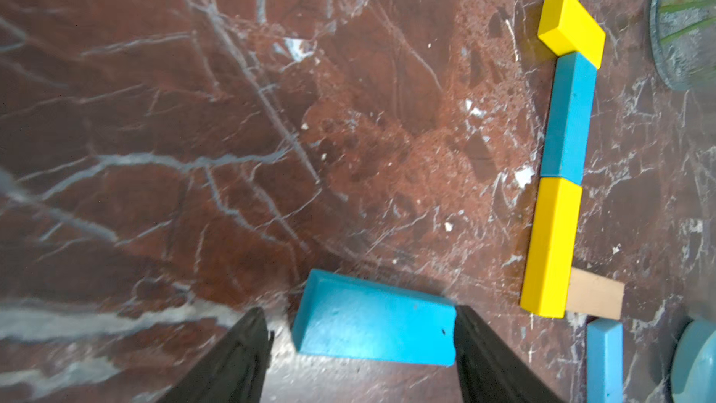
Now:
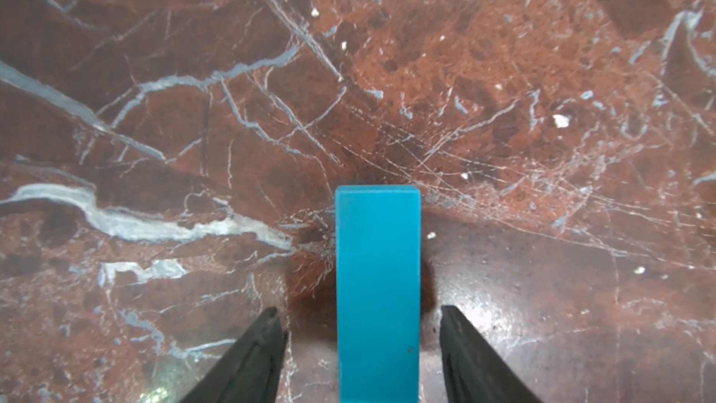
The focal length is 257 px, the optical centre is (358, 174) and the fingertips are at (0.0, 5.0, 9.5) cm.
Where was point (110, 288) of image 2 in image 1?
out of view
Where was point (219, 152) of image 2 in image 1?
[189, 235]
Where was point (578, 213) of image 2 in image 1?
[453, 285]
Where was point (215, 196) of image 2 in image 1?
[175, 281]
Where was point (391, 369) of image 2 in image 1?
out of view
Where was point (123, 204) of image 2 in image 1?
[34, 294]
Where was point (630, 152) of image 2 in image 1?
[478, 247]
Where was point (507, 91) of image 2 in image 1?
[422, 204]
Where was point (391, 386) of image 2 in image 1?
out of view
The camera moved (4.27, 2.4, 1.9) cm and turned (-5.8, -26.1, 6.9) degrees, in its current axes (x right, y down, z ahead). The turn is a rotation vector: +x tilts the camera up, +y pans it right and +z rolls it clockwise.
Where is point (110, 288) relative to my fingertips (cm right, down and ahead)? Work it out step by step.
In image 1: out of view, so can't triangulate
Depth ~ 10.6 cm
Right of the camera ~ -10.3 cm
Down from the camera ~ 4.4 cm
From the fingertips = (right, down, depth) - fingertips = (-10.3, 4.4, 10.6) - (0.0, 5.0, 9.5) = (-10.3, -0.6, 1.1) cm
Is that point where the fingertips would close? no
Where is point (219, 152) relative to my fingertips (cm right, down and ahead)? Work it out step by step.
In image 1: (189, 235)
Lens distortion: small
With the camera's turn undone = (189, 235) rotated by (5.8, 26.1, -6.9) degrees = (332, 211)
Shift in x = 332 - 219 = 113 px
Pixels from centre = 332 - 358 = -26 px
Depth = (focal length * move right - pixels from centre * move ahead) / shift = (257 * 4.27 - (-26) * 1.9) / 113 = (1097.39 - (-49.4)) / 113 = 1146.79 / 113 = 10.1 cm
Right of the camera = (x - centre x) * depth / focal length = (219 - 358) * 10.1 / 257 = -5.5 cm
Down from the camera = (y - centre y) * depth / focal length = (152 - 174) * 10.1 / 257 = -0.9 cm
From the fingertips = (right, down, depth) - fingertips = (-5.5, -0.9, 10.1) - (0.0, 5.0, 9.5) = (-5.5, -5.9, 0.6) cm
Is that point where the fingertips would close? no
